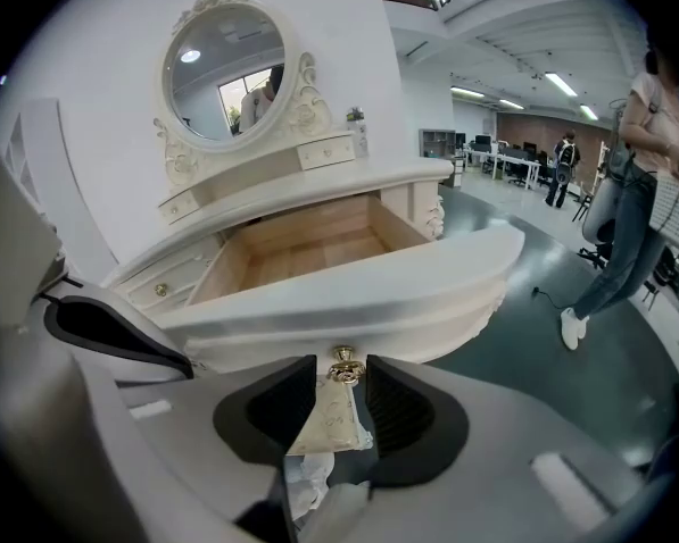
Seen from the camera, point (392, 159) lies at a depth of 0.375m.
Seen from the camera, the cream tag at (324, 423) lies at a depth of 0.277m.
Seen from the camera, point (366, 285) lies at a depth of 0.116m.
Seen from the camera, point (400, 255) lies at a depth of 0.127m.
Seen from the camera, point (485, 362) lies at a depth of 0.636m.
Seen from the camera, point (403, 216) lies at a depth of 0.235m.
